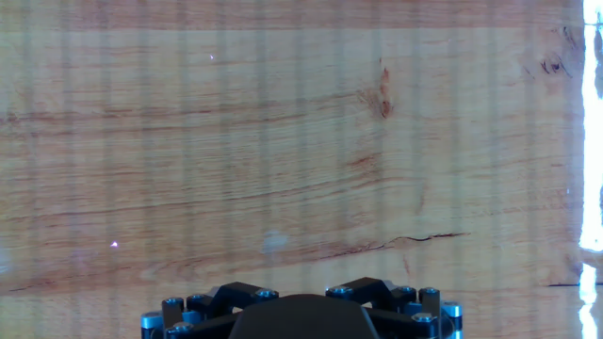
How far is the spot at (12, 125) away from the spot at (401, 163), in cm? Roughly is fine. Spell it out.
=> forty centimetres
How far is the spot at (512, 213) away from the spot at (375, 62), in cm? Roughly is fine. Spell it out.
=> twenty-one centimetres
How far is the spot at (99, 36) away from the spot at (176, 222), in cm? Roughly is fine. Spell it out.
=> twenty-one centimetres
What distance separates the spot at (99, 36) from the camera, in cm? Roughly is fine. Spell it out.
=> forty-three centimetres
